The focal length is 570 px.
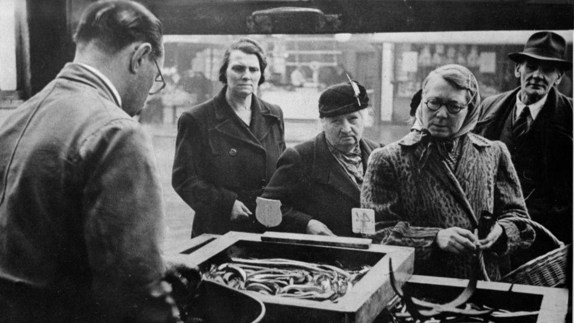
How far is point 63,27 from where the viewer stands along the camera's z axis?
2.79 metres

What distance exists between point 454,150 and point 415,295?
670 mm

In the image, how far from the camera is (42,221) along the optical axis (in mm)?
1523

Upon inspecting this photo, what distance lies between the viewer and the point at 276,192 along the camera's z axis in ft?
9.39

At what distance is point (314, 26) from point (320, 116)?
1.42 feet

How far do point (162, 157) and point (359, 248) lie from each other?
1.11m

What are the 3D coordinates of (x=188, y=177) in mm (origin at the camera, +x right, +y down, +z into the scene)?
(-506, 82, 2920)

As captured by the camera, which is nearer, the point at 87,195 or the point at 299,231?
the point at 87,195

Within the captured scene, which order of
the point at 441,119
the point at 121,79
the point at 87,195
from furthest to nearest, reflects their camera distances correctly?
1. the point at 441,119
2. the point at 121,79
3. the point at 87,195

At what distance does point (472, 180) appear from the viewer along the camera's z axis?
252cm

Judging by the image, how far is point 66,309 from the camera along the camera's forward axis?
1566mm

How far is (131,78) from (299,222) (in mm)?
1317

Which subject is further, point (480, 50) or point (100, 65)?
point (480, 50)

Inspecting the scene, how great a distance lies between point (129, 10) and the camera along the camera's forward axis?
179 centimetres

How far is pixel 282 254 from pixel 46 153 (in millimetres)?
1359

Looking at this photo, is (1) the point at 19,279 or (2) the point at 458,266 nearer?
(1) the point at 19,279

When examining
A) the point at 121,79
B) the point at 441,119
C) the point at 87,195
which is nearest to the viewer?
the point at 87,195

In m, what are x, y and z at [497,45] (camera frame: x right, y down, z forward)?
(0.93, -0.52, 2.52)

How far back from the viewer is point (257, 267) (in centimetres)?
248

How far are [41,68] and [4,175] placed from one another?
1.43 m

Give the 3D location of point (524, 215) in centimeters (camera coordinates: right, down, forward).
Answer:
(105, 24, 250)

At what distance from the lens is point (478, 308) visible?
2.22 metres

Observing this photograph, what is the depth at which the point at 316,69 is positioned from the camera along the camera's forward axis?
2.68 metres
